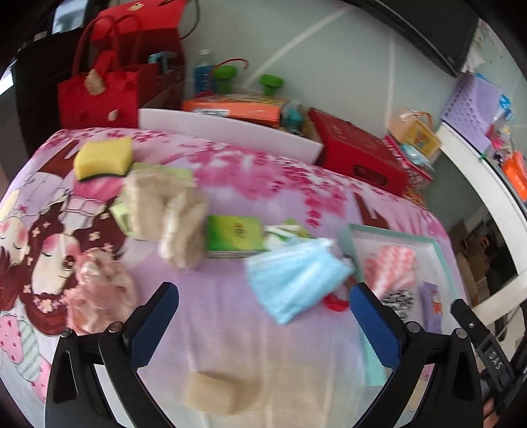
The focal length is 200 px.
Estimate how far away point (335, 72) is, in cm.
49.7
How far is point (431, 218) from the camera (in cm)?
47.0
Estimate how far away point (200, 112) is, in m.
0.39
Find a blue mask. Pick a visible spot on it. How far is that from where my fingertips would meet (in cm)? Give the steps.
Where the fingertips would meet: at (262, 279), depth ≈ 13.1 cm
Blue mask: at (296, 280), depth ≈ 17.6 cm
Forward = object depth − fingertip depth = 17.6 − 13.1 = 4.5 cm
Right of the fingertips ≈ 3.1 cm
Down from the fingertips ≈ 1.4 cm
Distance = √(forward² + right² + down²) = √(4.5² + 3.1² + 1.4²) = 5.6 cm
